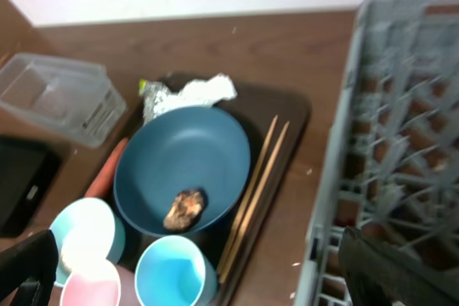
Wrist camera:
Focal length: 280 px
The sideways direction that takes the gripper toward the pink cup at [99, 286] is left.
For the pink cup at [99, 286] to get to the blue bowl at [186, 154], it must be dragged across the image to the right.
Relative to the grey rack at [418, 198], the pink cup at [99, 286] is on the left in the image.
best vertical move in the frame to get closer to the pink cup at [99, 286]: down
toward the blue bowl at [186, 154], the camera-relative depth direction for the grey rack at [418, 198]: farther
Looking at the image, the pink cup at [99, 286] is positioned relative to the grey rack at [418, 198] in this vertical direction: down.
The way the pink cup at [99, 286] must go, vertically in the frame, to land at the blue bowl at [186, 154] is up.
